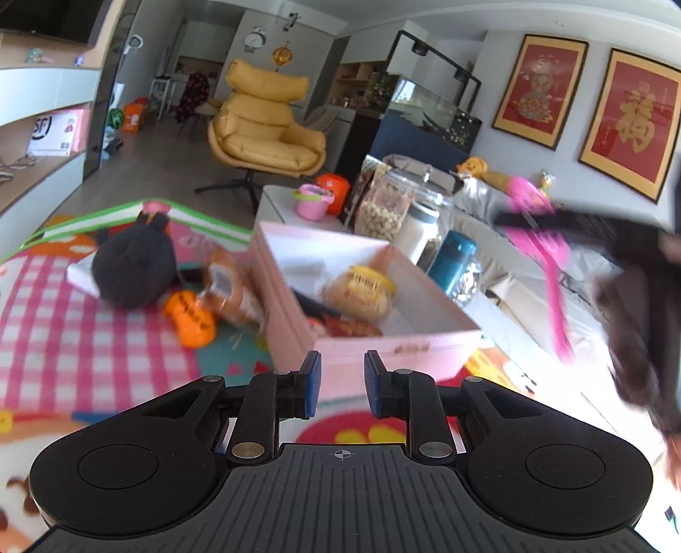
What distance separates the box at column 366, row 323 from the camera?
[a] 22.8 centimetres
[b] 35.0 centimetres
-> b
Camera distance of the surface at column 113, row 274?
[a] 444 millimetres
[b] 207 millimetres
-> b
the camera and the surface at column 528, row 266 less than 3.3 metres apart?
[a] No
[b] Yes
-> b
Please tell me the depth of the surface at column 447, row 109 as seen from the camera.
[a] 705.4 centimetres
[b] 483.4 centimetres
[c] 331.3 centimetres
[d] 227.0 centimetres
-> d
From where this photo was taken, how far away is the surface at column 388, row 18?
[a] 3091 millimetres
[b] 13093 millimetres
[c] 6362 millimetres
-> a
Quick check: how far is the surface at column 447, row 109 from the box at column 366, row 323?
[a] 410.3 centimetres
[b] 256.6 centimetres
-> b
